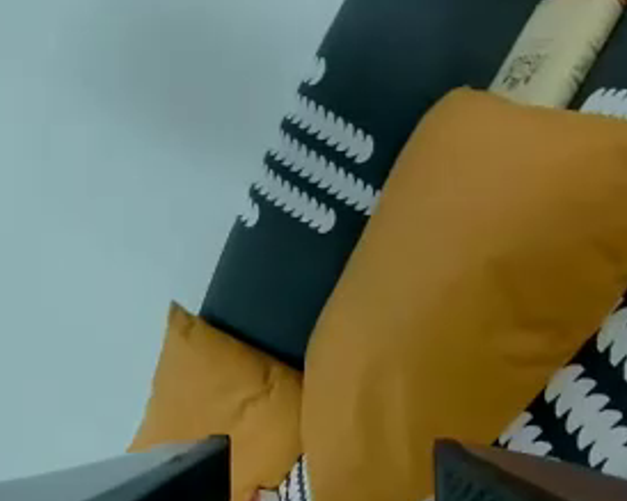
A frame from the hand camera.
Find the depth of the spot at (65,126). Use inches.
around 22 inches
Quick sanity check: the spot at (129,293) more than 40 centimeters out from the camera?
yep
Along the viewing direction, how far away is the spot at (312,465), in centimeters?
around 37 centimeters
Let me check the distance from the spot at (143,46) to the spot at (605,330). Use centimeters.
around 74 centimeters
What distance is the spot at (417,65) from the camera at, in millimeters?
around 482 millimeters
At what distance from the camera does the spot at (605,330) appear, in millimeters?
around 239 millimeters
